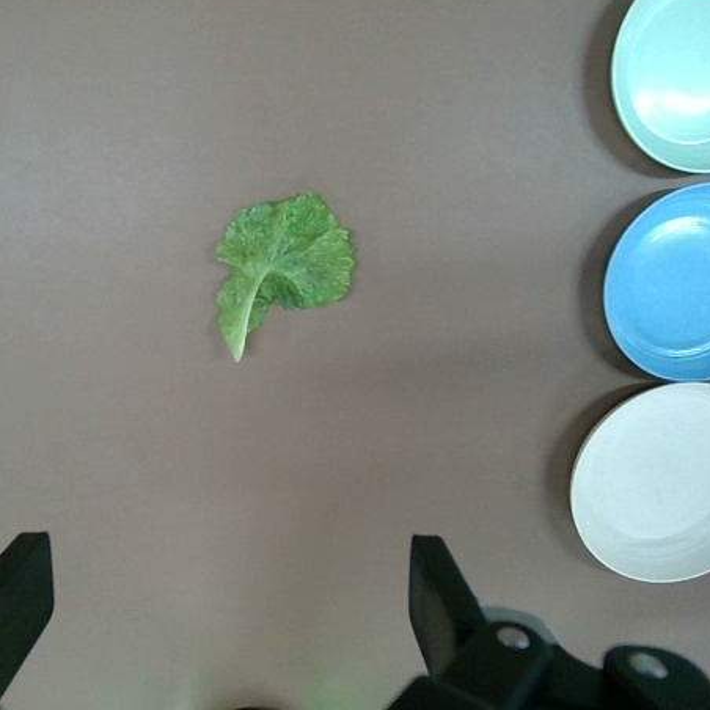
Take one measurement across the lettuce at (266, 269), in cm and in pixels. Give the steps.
Real size ≈ 14.0 cm
Opposite edges: (217, 299), (339, 225)
Size in the image = √((339 - 217)² + (299 - 225)²) = 143 px
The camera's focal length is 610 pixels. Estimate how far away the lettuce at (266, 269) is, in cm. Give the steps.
Depth = focal length · real size / size in the image = 610 · 14.0 / 143 = 59.7 cm
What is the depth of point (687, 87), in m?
0.58
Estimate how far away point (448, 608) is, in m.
0.12
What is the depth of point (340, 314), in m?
0.62
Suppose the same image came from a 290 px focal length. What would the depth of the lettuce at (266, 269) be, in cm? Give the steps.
Depth = focal length · real size / size in the image = 290 · 14.0 / 143 = 28.4 cm
